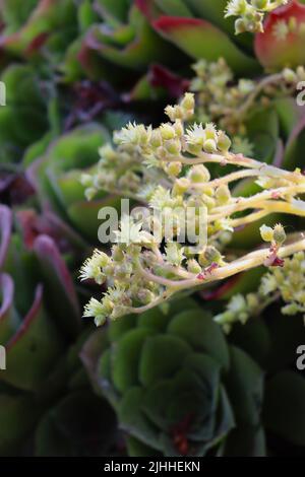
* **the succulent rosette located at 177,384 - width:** 9.0 cm
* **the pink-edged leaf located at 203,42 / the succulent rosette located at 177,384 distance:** 16.0 cm
